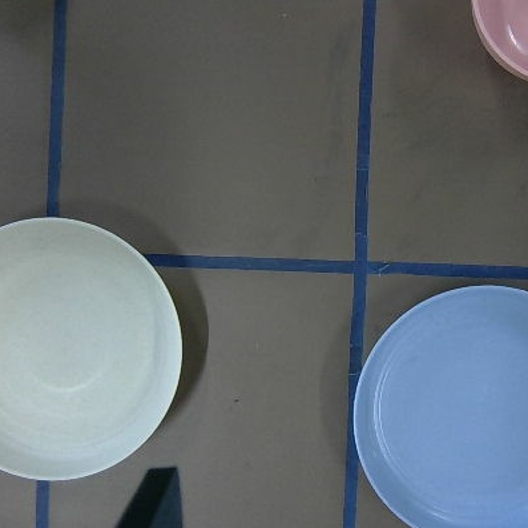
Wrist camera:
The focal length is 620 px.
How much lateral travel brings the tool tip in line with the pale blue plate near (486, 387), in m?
Right: 0.119 meters.
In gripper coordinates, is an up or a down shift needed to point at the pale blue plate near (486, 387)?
Down.
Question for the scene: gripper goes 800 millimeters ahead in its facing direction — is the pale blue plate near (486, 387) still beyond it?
No.
